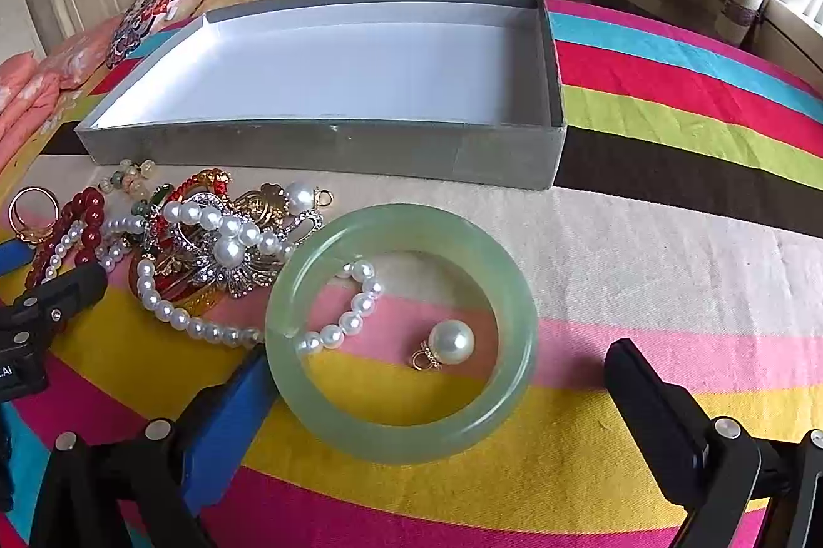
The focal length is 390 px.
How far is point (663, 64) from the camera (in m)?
0.236
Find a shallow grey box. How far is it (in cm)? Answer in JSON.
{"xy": [404, 79], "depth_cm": 20.5}
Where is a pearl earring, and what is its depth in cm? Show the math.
Position in the image: (449, 342)
Edge pixels: (428, 337), (462, 362)
Size in the image = sqrt((462 - 428)^2 + (362 - 337)^2) = 42 px
True size ≈ 1.2 cm
Depth = focal length * true size / size in the image = 390 * 1.2 / 42 = 11.1 cm
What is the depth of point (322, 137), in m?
0.146
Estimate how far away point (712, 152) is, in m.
0.176
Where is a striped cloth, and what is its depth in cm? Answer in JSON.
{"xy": [714, 221], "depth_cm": 14.7}
